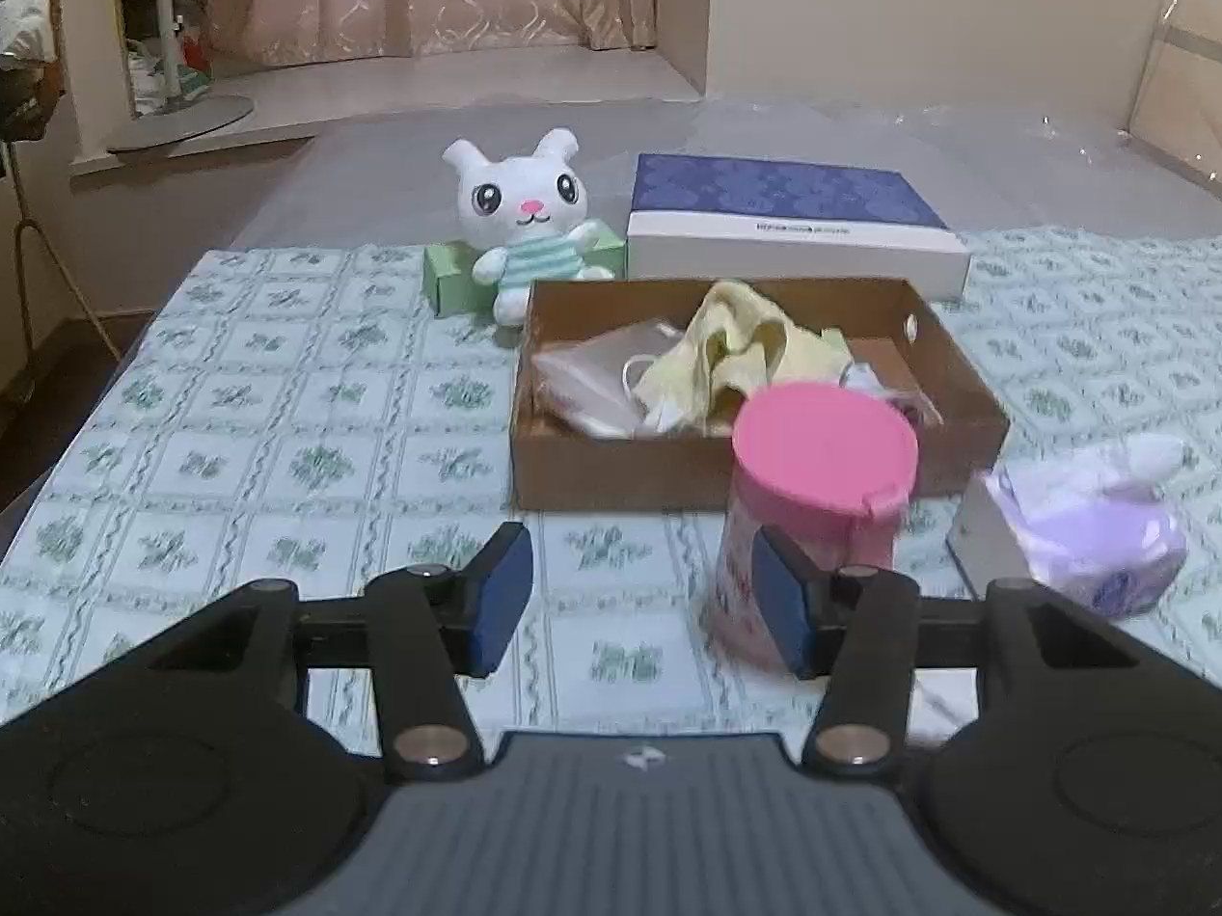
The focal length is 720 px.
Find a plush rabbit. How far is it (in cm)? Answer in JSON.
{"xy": [519, 207], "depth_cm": 62.0}
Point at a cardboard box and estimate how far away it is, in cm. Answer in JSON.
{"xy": [562, 469], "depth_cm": 44.2}
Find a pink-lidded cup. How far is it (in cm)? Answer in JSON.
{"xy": [825, 455], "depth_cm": 32.6}
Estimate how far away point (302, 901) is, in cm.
3.7
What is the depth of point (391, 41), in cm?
193.9
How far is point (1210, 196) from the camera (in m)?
1.19
